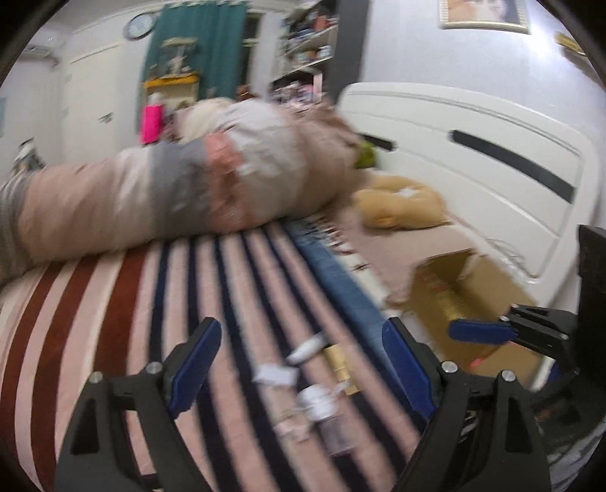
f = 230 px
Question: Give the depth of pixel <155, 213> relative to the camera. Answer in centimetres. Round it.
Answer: Approximately 46 cm.

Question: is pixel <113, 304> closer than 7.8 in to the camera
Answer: No.

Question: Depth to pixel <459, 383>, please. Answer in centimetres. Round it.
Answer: I'd say 6 cm.

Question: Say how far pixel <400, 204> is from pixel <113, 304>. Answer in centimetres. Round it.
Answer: ~70 cm

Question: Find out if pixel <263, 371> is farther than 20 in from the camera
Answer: No.

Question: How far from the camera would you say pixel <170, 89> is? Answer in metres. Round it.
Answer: It's roughly 1.79 m from the lens.

